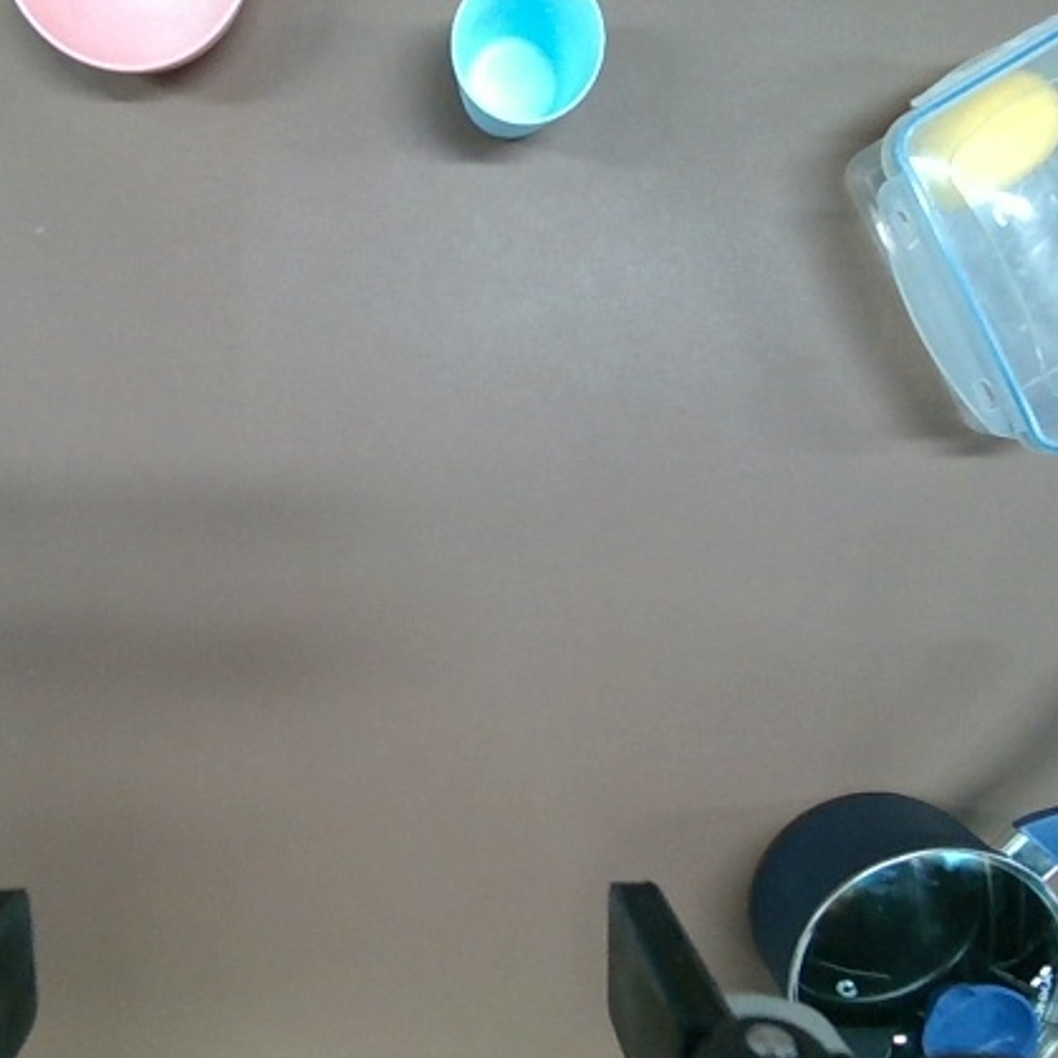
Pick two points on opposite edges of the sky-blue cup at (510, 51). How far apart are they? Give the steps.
Real size: about 8.2 cm
Edges: (459, 77), (597, 8)
Size in the image = sqrt((597 - 459)^2 + (77 - 8)^2) = 154 px
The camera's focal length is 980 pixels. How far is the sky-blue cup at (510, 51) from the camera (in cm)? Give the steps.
Depth = focal length * real size / size in the image = 980 * 8.2 / 154 = 52.2 cm
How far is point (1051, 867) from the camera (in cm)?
57.0
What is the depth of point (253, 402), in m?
0.59
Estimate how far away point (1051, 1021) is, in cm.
57.4
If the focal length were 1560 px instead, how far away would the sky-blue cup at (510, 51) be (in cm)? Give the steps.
Depth = focal length * real size / size in the image = 1560 * 8.2 / 154 = 83.1 cm
